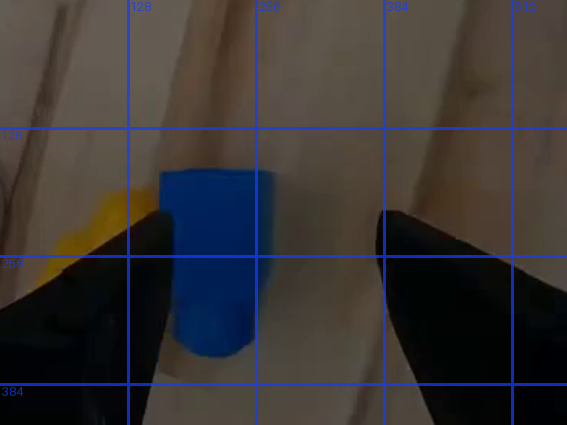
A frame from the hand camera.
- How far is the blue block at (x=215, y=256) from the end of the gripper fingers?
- Distance from the claw tips to the blue block at (x=215, y=256) is estimated at 4.1 cm.
